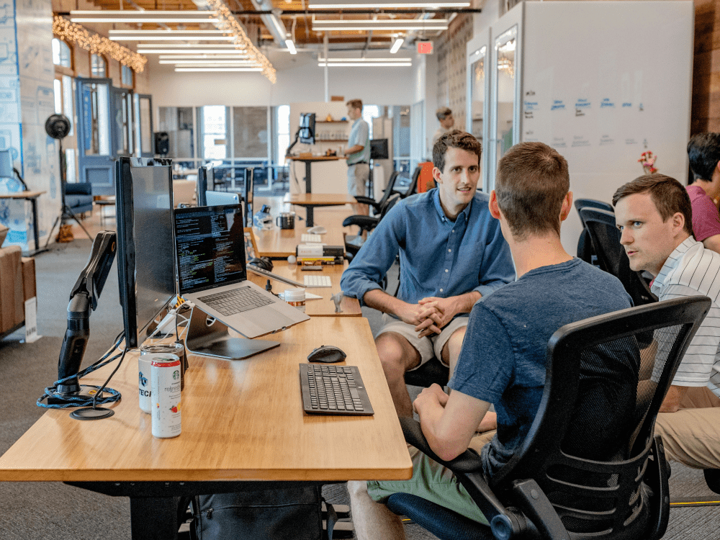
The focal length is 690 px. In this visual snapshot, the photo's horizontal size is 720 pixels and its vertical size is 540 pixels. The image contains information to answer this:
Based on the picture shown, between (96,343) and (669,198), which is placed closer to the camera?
(669,198)

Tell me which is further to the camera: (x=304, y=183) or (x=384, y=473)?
(x=304, y=183)

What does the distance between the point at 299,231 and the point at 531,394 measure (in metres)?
3.29

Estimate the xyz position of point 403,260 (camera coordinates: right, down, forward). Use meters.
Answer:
(0.18, -0.04, 2.83)

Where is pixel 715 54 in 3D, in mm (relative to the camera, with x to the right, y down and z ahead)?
(2413, -1465, 4743)

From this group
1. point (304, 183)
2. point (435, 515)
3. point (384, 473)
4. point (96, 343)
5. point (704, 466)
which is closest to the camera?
point (384, 473)

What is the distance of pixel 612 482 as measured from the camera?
131 cm

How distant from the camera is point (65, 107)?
1273cm

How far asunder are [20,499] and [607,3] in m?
4.66

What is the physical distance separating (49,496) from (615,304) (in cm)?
213

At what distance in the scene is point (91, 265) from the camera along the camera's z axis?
1.60 m

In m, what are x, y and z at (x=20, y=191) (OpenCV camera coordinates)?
(-4.00, -0.92, 8.08)

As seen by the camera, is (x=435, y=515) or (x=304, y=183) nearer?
(x=435, y=515)

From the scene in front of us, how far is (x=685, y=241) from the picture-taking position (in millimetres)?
1951

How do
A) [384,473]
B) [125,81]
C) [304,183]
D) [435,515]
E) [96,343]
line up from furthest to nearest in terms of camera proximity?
[125,81] → [304,183] → [96,343] → [435,515] → [384,473]

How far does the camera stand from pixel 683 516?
2377 millimetres

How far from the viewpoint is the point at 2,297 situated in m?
4.24

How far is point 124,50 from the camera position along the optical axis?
491 inches

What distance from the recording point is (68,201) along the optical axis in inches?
396

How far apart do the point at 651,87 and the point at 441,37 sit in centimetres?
1002

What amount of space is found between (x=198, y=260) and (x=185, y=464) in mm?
862

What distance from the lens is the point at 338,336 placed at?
2.10 meters

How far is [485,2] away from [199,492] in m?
9.83
